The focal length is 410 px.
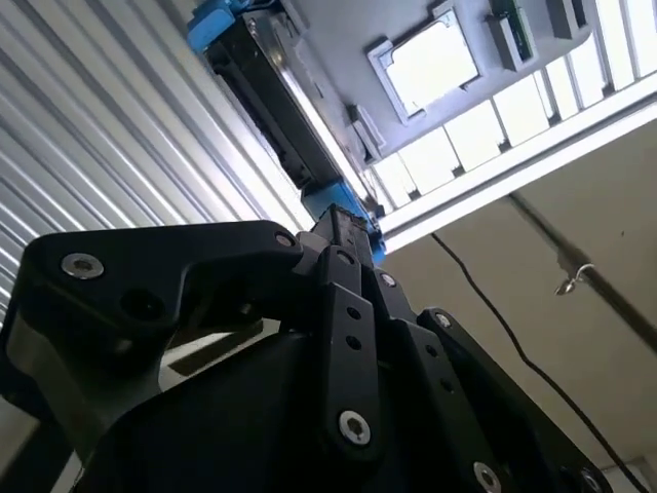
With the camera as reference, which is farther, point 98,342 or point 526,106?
point 526,106

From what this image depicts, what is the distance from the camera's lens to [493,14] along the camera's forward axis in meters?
0.260

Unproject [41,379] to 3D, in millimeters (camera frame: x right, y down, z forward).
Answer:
(-48, 21, 66)

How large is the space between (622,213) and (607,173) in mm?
163

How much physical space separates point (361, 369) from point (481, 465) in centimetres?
2.5

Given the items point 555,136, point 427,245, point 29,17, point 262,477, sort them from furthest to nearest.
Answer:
point 427,245 > point 555,136 > point 29,17 > point 262,477

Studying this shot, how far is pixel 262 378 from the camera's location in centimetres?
7.1

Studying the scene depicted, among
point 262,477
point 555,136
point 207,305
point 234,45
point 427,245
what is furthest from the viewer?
point 427,245

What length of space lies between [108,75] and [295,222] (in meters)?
0.177

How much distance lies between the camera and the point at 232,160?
1.061 ft

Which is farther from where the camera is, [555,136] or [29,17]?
[555,136]

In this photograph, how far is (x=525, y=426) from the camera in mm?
83

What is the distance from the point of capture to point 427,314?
0.363 feet

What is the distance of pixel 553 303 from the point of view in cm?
138.9

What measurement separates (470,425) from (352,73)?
10.24 inches

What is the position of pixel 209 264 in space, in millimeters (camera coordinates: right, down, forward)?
(-26, 3, 87)

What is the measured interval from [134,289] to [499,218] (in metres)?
1.290

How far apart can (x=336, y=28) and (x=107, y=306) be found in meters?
0.258

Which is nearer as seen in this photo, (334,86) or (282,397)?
(282,397)

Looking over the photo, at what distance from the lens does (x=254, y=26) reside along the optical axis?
0.144 m

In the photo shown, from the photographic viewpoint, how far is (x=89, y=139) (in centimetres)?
31.2

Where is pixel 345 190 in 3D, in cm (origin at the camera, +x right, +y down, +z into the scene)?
(0.7, -2.5, 16.7)

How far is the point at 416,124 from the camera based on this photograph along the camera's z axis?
11.82 inches
